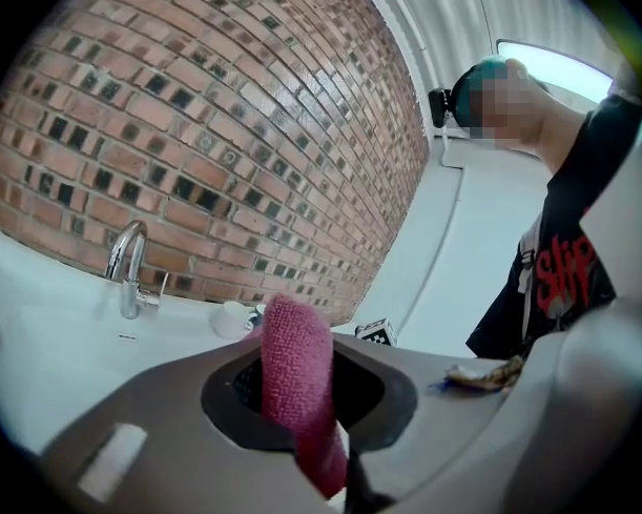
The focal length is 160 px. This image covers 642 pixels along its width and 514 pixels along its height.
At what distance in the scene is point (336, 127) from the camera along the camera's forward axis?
50.5 centimetres

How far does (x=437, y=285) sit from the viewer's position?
101.6 cm

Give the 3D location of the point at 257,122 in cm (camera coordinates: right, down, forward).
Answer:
(-17.3, -37.0, 33.7)

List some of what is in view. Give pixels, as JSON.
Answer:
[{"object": "cloth", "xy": [298, 381]}]

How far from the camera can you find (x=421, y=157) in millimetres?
1149

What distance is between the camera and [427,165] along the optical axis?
4.193ft

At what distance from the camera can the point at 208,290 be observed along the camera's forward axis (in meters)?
0.436

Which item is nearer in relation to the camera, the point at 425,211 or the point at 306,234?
the point at 306,234

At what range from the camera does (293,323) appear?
0.079m

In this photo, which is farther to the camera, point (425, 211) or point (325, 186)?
point (425, 211)

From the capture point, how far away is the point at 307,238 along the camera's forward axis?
63.4 centimetres

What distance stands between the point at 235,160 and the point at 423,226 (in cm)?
138.6

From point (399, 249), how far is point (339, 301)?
0.694 m

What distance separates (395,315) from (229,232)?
1.238 metres

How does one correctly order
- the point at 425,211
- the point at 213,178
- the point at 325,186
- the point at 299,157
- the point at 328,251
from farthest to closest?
the point at 425,211 → the point at 328,251 → the point at 325,186 → the point at 299,157 → the point at 213,178

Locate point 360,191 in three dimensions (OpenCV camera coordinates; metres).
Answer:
(0.201, -0.328, 0.748)

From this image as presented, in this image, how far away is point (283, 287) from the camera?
2.136 ft

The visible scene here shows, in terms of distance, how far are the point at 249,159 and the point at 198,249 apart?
0.290m
